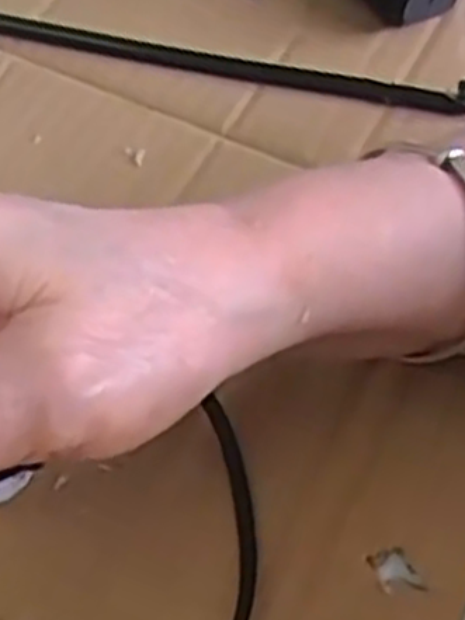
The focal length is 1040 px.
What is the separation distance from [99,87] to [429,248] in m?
0.176

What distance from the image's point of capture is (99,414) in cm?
19.3

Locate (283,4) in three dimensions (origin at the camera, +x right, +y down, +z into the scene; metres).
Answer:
(0.020, -0.122, 0.429)

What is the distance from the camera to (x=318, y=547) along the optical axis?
27.9 centimetres

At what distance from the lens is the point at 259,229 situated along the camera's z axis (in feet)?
0.774

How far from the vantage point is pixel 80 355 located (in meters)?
0.191

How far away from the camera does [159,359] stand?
8.00 inches

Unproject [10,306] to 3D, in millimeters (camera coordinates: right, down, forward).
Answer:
(-42, -1, 196)

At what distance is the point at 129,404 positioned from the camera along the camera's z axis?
0.198 meters

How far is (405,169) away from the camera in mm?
266

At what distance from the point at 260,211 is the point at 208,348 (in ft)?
0.136

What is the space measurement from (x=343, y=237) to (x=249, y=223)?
2.3 cm

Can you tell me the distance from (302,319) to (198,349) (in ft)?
0.127

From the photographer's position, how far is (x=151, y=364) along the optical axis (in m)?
0.201

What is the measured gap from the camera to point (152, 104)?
38.5 cm

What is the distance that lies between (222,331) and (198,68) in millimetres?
205

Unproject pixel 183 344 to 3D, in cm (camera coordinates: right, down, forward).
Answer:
(-1.0, 0.7, 20.8)
